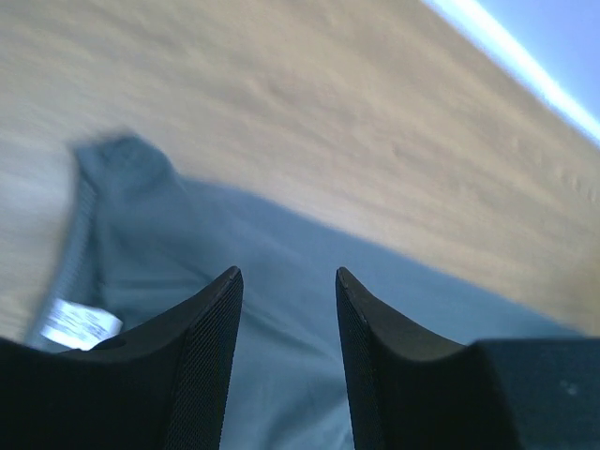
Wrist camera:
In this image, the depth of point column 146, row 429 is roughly 62 millimetres.
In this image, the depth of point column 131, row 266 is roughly 207 millimetres.
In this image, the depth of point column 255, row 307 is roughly 248 millimetres.
